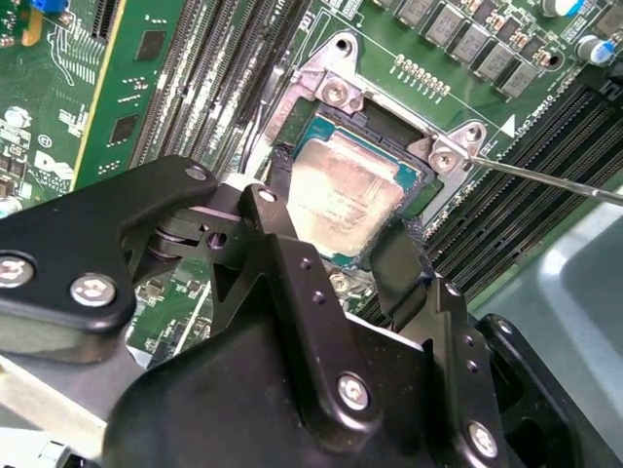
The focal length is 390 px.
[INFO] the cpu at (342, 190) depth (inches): 5.8
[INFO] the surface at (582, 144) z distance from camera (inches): 5.5
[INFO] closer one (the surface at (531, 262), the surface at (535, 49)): surface at (535, 49)
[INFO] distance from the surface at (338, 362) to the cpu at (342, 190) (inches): 3.5
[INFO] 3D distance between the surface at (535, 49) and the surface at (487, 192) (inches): 2.0
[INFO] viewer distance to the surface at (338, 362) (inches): 2.6
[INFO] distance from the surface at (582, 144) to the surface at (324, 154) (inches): 3.7
